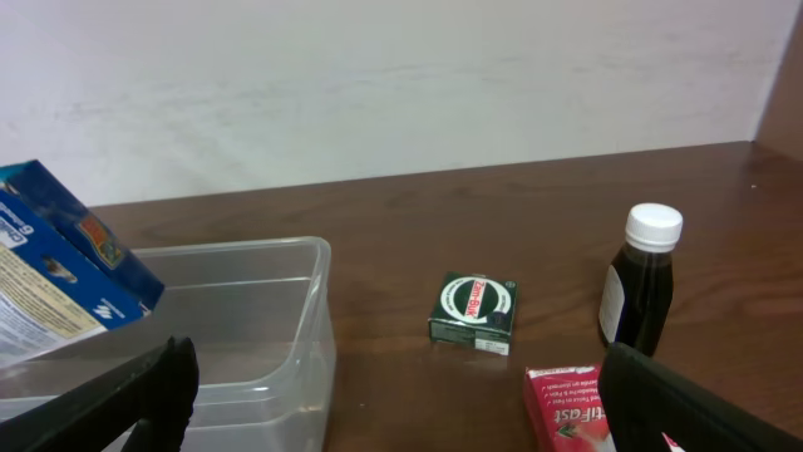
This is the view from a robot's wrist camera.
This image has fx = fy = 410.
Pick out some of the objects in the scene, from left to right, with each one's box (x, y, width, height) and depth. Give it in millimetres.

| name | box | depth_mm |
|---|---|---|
| clear plastic bin | [0, 237, 336, 215] | 323 |
| blue box | [0, 161, 164, 207] | 221 |
| small green box | [429, 272, 89, 83] | 316 |
| red box | [524, 367, 91, 85] | 230 |
| dark bottle with white cap | [598, 203, 85, 152] | 263 |

